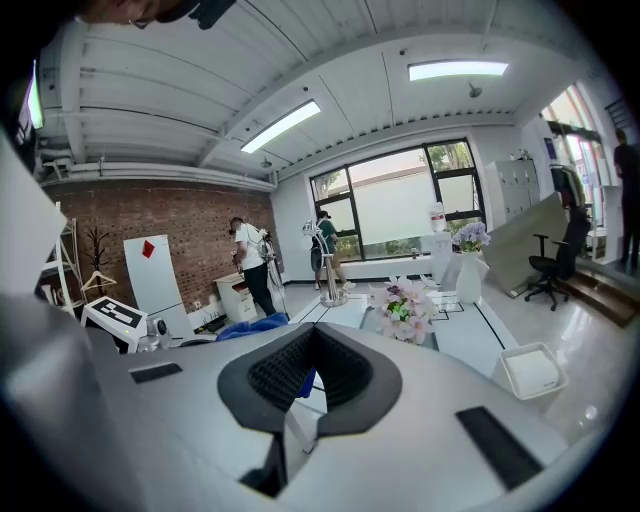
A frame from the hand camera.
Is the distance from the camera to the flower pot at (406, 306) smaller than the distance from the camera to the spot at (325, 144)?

yes

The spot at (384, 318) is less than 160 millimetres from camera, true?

no

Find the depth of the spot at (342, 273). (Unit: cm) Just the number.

279.5

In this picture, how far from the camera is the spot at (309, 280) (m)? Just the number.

3.747

